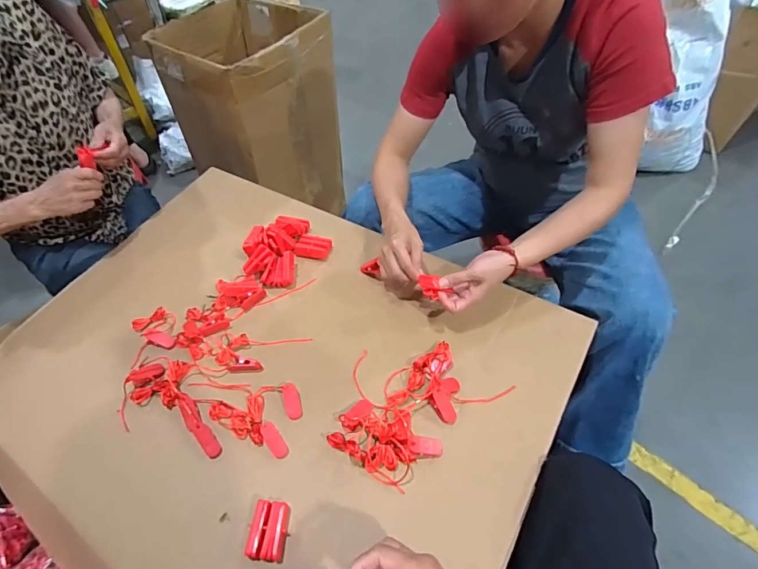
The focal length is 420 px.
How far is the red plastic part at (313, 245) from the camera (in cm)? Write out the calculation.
Edge pixels: (295, 244), (331, 251)
True span ~ 6.8 cm
Span in the image = sqrt((331 - 295)**2 + (251 - 244)**2) = 37 px
Distance from the camera = focal length * true span / span in the image = 420 * 6.8 / 37 = 77.2 cm
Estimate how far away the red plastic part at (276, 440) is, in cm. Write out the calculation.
Edge pixels: (262, 423), (284, 457)
True span ~ 5.5 cm
Span in the image = sqrt((284 - 262)**2 + (457 - 423)**2) = 40 px
Distance from the camera = focal length * true span / span in the image = 420 * 5.5 / 40 = 57.8 cm
